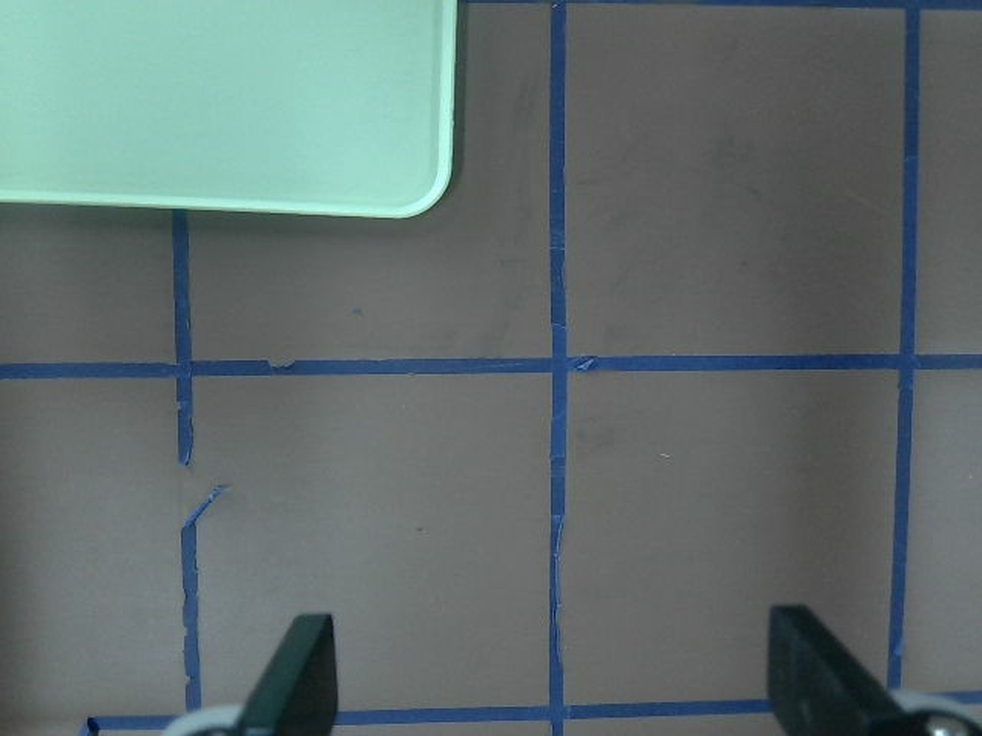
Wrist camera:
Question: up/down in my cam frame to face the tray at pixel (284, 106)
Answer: Going by the hand-eye camera, the hand must shift toward the tray up.

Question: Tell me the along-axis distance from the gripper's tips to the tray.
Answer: The gripper's remaining advance to be level with the tray is 31.0 cm.

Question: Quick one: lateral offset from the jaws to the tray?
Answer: The lateral offset of the tray from the gripper fingertips is 14.7 cm to the left.

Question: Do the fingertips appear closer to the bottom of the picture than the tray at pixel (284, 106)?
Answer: Yes.

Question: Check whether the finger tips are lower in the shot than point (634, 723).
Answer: No.

